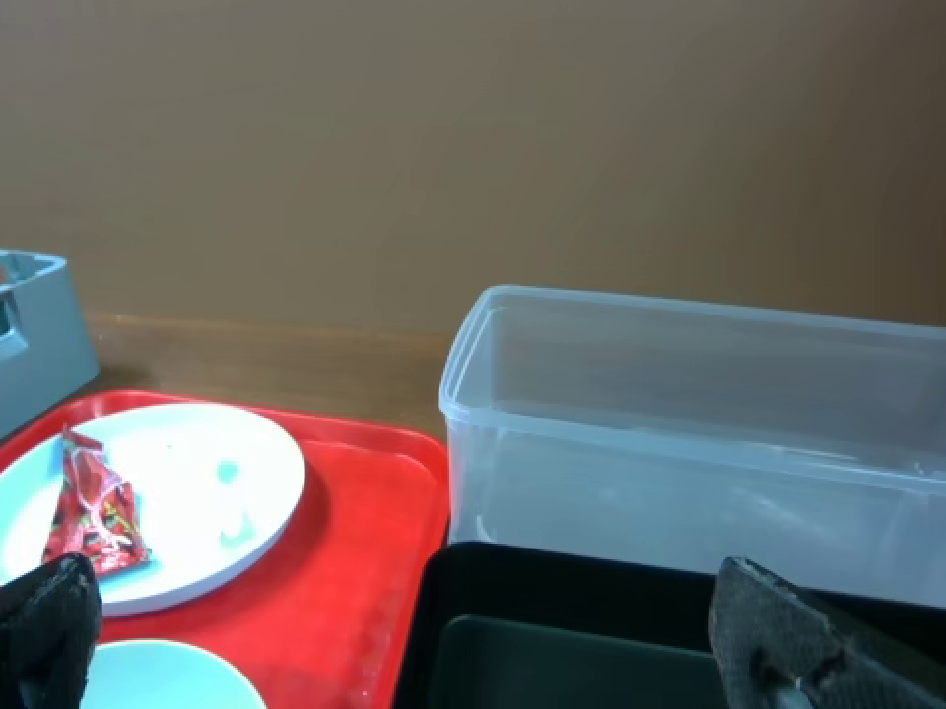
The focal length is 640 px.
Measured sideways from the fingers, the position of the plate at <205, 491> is 0.125 meters left.
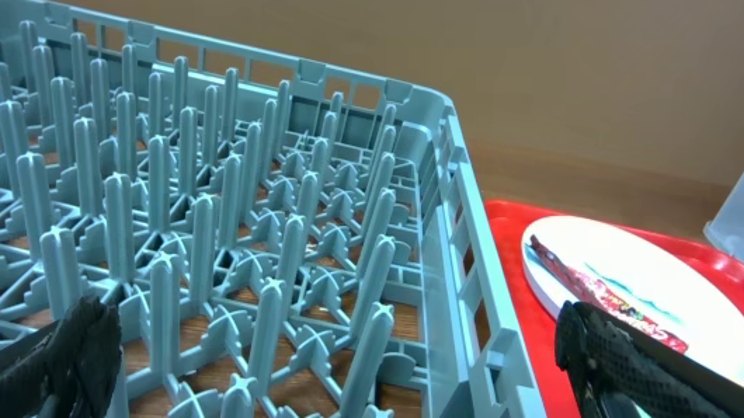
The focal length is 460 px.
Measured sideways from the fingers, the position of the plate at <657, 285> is 0.292 meters right.
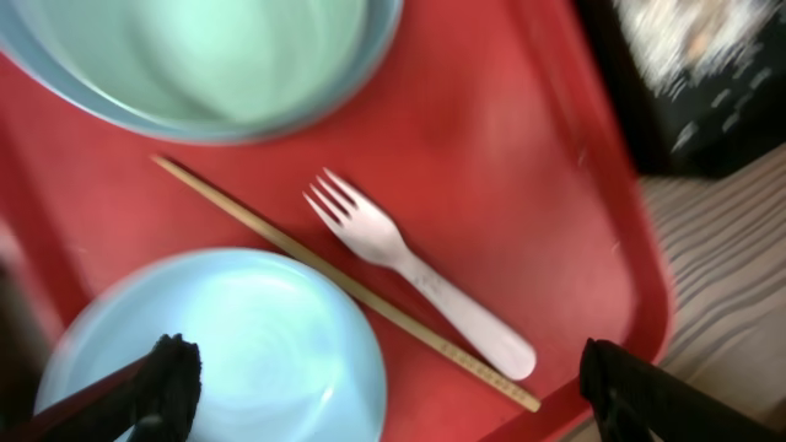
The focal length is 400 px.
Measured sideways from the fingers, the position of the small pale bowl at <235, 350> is 0.076 meters left.
